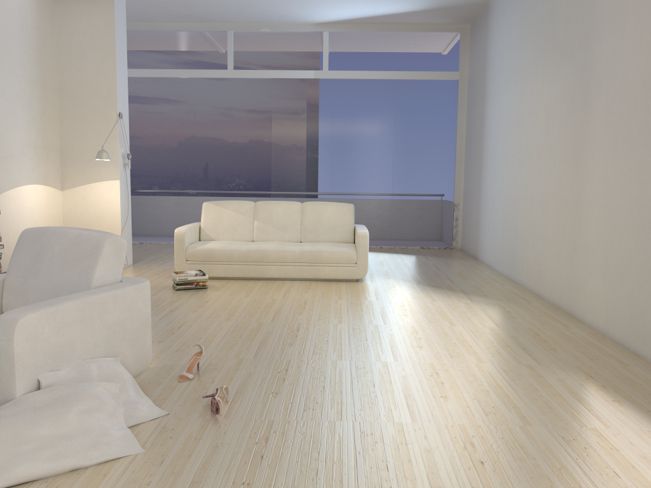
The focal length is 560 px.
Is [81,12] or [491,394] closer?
[491,394]

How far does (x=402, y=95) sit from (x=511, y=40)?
2597 mm

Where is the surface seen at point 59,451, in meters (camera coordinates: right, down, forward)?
(-1.03, 0.80, 2.17)

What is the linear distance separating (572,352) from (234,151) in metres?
12.2

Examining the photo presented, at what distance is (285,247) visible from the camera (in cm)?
627

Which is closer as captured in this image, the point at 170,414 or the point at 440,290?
the point at 170,414

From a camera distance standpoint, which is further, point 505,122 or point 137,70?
point 137,70

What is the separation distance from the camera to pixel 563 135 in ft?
16.6

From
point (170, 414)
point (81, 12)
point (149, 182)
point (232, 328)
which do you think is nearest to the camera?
point (170, 414)

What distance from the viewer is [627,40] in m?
3.96

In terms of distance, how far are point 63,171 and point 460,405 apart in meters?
5.73

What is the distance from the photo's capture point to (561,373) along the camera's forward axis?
336 centimetres

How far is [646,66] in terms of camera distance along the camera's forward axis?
370 centimetres

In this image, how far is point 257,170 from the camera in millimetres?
15316

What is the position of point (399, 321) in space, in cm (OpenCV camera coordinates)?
(60, 63, 454)

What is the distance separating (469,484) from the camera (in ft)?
6.96

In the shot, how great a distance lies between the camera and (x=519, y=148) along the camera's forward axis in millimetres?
6313

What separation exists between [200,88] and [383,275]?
366 inches

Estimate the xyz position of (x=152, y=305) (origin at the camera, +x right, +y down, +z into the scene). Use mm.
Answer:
(-1538, 545, 5007)

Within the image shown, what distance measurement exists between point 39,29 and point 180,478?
587 cm

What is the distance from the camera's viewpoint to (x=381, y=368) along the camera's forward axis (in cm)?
341

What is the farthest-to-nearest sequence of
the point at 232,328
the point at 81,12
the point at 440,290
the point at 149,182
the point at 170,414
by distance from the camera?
the point at 149,182, the point at 81,12, the point at 440,290, the point at 232,328, the point at 170,414

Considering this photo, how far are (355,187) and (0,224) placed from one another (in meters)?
5.30
